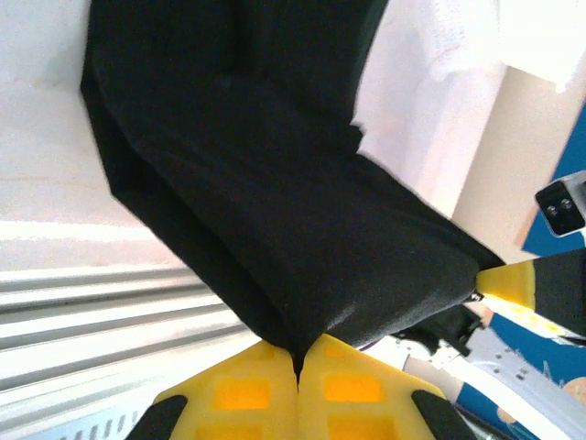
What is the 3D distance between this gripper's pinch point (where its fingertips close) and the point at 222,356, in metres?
0.29

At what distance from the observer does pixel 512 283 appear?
24.6cm

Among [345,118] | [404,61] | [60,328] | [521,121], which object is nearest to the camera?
[60,328]

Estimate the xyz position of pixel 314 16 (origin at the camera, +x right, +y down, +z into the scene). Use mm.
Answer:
(16, -158, 280)

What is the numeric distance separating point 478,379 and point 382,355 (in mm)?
259

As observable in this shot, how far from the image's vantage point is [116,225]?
0.24 m

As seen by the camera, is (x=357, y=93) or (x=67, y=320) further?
(x=357, y=93)

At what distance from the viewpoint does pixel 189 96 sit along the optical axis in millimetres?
221

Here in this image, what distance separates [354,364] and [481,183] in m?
0.78

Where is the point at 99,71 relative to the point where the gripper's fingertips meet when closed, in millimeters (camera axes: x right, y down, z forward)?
(-103, -112, 93)

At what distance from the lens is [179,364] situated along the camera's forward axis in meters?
0.32

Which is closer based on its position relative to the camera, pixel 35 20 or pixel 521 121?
pixel 35 20

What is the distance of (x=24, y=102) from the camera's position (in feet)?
0.59

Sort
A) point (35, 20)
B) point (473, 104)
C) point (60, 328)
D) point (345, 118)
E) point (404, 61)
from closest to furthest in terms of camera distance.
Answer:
point (35, 20)
point (60, 328)
point (345, 118)
point (404, 61)
point (473, 104)

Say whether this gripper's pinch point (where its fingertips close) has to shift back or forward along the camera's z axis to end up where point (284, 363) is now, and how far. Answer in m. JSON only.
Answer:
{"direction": "back", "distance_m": 0.019}

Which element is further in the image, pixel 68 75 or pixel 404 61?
pixel 404 61

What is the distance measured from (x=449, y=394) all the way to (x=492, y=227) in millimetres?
359

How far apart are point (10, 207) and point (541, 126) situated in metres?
0.81

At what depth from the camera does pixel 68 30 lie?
18.3 cm

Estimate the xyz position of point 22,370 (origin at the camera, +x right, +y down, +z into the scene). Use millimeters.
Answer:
(-172, 96, 226)

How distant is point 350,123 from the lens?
352 millimetres

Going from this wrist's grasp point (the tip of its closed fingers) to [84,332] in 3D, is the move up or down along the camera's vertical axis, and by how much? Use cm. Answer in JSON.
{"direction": "down", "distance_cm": 4.3}

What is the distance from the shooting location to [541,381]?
1.364 ft

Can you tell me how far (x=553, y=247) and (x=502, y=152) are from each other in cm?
20.6

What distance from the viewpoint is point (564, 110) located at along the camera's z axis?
0.66 m

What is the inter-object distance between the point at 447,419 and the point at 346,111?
1.042 ft

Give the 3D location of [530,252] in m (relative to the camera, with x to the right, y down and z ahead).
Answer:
(0.456, 0.063, 0.686)
